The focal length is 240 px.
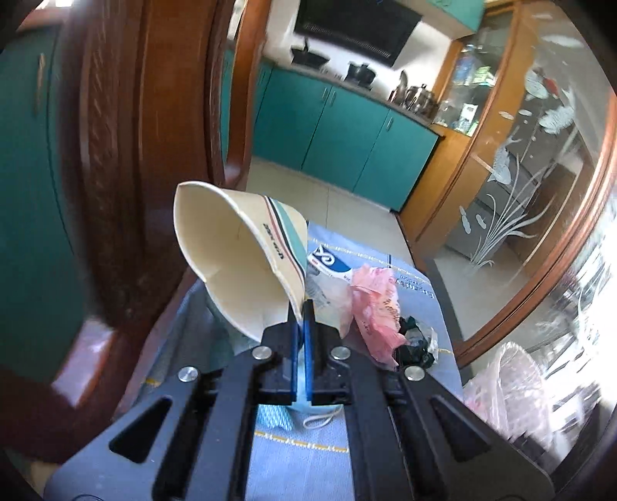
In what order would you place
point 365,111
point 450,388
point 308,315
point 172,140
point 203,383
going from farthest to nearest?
point 365,111
point 450,388
point 172,140
point 308,315
point 203,383

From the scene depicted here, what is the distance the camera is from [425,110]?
1.564 metres

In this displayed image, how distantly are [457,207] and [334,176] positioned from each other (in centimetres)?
93.5

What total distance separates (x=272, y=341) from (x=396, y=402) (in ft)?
0.170

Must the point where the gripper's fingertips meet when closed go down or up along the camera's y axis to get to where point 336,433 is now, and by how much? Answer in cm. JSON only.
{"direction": "down", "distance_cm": 15.0}

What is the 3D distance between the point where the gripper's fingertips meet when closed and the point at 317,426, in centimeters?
14.9

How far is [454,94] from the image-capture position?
4.345 feet

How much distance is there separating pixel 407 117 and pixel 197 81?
165.8cm

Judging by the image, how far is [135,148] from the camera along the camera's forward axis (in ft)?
0.405

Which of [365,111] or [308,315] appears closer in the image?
[308,315]

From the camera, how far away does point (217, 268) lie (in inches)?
5.01

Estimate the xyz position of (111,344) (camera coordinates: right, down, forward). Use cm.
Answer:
(-13.2, 6.8, 11.7)

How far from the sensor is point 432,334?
0.830ft

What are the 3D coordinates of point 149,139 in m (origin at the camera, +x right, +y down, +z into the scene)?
(-0.110, -0.080, 0.135)

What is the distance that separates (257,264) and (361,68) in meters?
1.925

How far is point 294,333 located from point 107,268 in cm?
12.7

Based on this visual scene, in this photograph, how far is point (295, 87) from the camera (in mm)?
1355

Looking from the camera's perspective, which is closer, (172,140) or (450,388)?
(172,140)

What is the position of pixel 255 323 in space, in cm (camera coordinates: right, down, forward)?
(-2.4, 4.1, 12.2)

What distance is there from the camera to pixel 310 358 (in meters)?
0.078

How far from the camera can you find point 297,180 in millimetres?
1703

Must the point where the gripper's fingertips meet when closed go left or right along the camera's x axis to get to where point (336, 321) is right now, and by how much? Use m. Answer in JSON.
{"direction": "right", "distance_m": 0.035}

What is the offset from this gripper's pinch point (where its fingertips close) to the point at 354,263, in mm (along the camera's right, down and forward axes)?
(94, -7, 265)

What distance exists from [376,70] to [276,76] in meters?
0.914

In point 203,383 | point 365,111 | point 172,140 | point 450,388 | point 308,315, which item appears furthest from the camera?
point 365,111

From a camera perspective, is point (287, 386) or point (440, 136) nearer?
point (287, 386)

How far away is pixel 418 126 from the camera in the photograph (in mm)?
1380
